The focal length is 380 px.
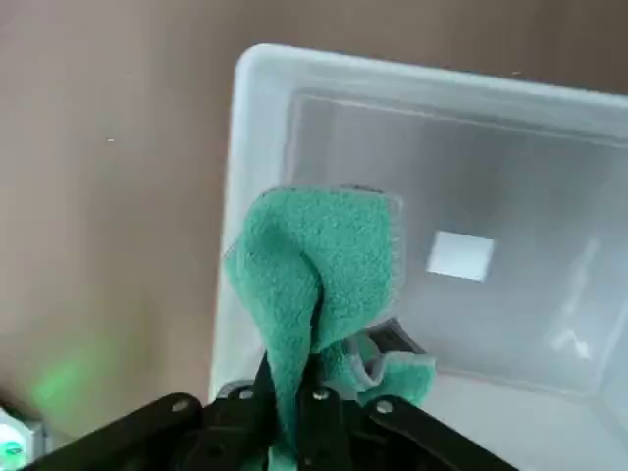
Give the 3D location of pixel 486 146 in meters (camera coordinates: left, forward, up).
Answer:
(-0.125, 0.279, 0.069)

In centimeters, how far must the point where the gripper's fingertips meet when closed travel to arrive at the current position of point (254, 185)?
12.6

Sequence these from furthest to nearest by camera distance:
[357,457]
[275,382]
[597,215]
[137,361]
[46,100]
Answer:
1. [137,361]
2. [46,100]
3. [597,215]
4. [275,382]
5. [357,457]

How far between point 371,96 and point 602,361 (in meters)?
0.301

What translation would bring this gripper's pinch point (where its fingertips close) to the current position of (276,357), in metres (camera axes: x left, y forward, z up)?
(0.004, -0.038, 0.014)

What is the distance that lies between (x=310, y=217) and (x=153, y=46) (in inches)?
9.66

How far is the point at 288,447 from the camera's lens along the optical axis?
4.50 inches

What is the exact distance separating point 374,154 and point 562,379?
26.4cm

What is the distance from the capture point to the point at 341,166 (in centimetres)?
29.2

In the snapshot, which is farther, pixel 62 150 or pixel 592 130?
pixel 62 150

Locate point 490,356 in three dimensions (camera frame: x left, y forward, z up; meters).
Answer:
(-0.155, 0.337, -0.103)

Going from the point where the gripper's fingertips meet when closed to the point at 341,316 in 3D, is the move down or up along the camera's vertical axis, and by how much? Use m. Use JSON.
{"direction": "up", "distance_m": 0.025}

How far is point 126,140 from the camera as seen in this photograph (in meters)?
0.312

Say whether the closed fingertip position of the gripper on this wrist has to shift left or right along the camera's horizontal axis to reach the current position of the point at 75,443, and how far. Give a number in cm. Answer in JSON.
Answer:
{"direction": "left", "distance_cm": 4.8}

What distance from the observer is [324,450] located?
3.07 inches

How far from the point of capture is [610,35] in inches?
9.86

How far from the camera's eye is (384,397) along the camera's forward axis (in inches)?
4.24

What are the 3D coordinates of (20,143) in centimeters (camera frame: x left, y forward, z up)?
(25.3, 32.3, 8.3)

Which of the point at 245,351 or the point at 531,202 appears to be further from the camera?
the point at 531,202

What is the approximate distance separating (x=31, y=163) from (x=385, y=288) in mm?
347

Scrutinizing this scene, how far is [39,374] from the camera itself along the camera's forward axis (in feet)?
1.341

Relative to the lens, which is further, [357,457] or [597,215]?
[597,215]

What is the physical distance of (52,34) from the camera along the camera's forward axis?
0.290m

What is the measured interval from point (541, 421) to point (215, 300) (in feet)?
1.002

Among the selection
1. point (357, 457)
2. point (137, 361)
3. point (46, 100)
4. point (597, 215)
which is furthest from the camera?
point (137, 361)

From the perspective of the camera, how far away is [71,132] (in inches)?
12.38

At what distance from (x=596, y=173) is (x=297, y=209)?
0.867 feet
